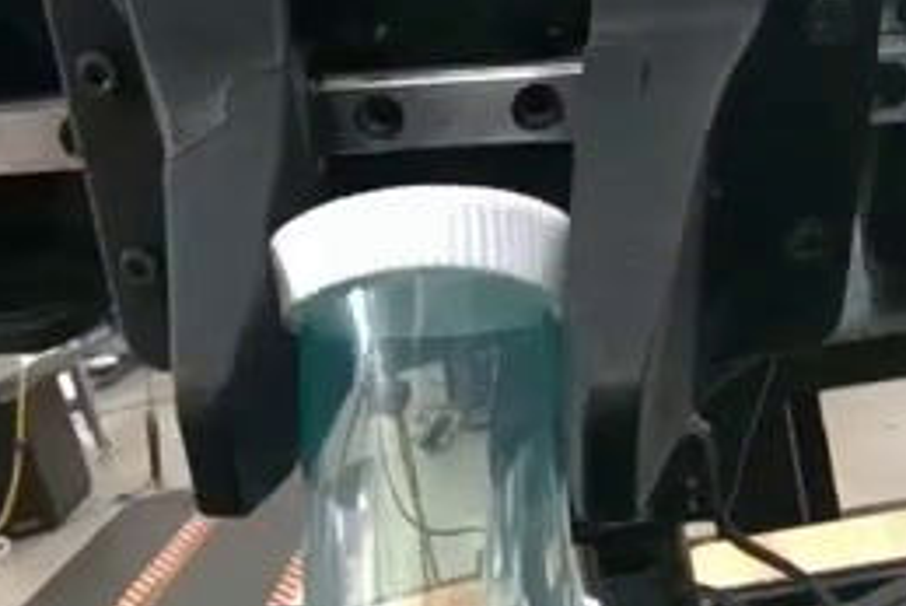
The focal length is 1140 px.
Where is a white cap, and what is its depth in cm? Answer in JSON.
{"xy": [425, 225], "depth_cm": 8.9}
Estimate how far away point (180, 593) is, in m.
3.22
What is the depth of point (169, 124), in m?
0.12
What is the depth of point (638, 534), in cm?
55.3
